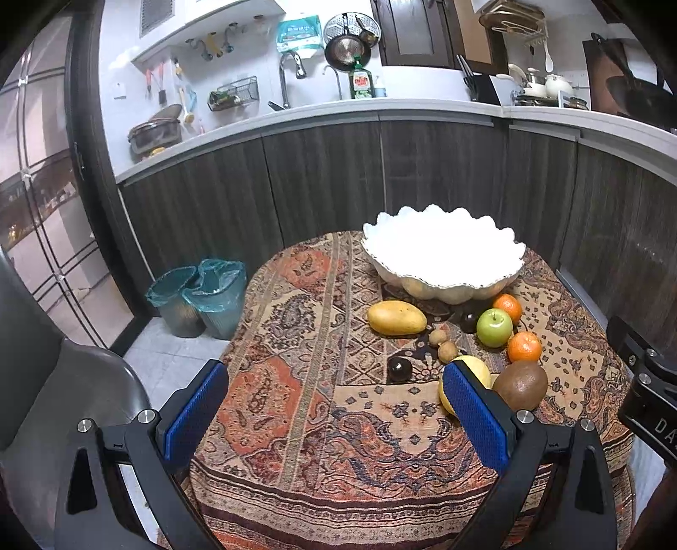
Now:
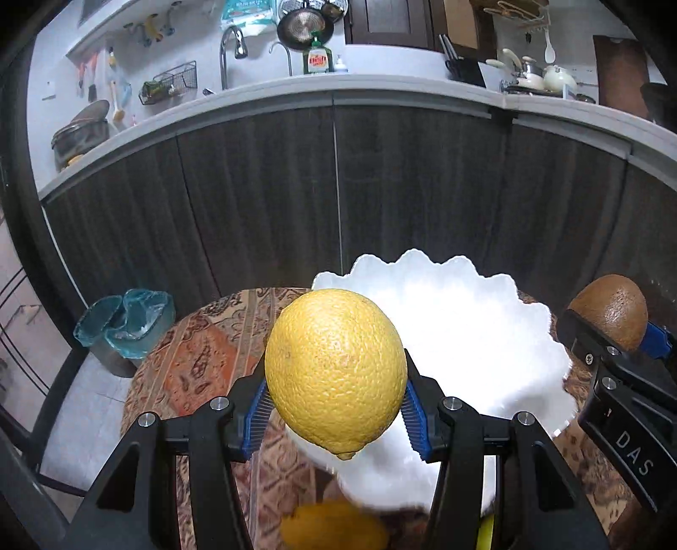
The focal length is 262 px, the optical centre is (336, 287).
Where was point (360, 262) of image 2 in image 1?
[401, 212]
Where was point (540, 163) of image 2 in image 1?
[528, 156]
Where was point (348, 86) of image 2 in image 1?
[390, 107]
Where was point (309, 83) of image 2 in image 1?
[361, 105]
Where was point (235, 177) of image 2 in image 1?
[309, 171]
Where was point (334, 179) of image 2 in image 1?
[382, 174]
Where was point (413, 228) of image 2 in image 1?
hidden
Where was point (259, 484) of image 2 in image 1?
[350, 310]
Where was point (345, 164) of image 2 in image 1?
[389, 163]
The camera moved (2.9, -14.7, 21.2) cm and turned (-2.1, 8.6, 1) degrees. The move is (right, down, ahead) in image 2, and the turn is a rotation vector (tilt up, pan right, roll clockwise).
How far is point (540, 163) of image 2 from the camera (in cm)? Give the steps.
Match in image 1: (528, 156)
Lens distortion: too large to triangulate
Estimated depth ~ 38.5 cm
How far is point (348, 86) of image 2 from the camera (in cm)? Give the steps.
Match in image 1: (390, 107)
Lens distortion: too large to triangulate
Estimated depth ~ 43.5 cm
